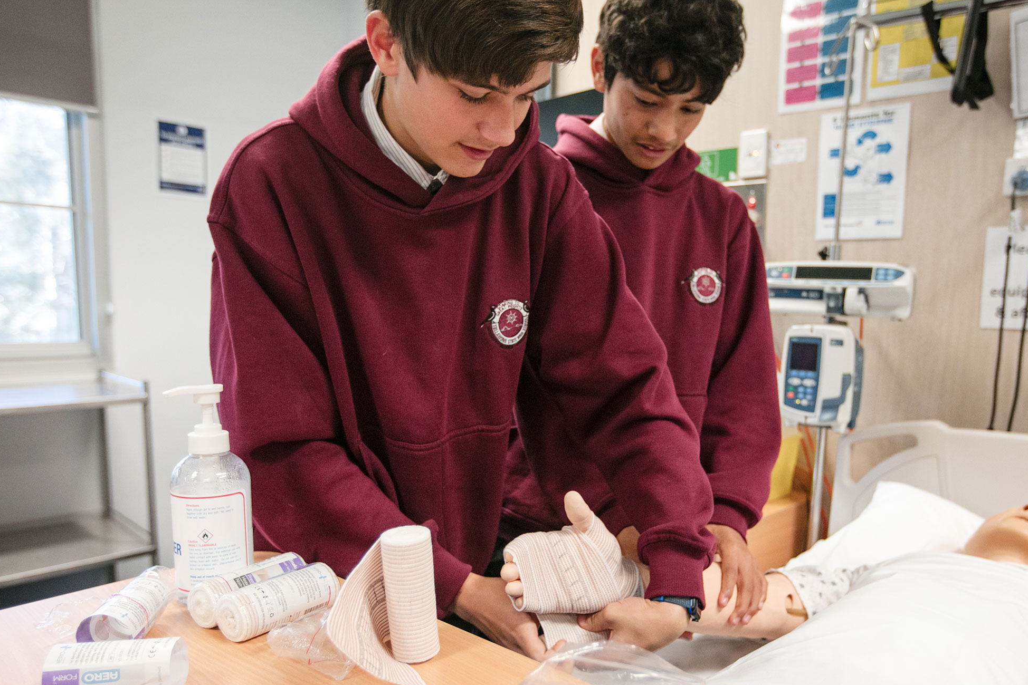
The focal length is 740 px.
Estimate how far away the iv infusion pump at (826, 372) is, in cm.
191.6
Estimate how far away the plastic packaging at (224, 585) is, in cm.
66.7
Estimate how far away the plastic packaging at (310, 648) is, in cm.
61.6
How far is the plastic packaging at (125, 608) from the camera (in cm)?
64.3
